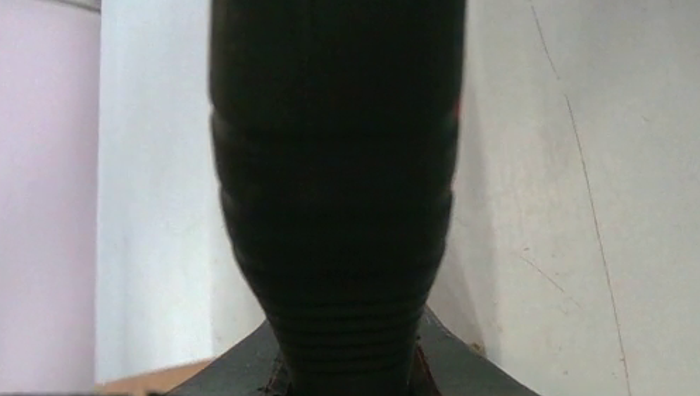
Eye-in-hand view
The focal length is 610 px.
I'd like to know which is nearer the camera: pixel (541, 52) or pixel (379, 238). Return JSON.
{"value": "pixel (379, 238)"}
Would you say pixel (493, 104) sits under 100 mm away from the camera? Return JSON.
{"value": false}
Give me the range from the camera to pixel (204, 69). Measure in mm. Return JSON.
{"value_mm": 543}
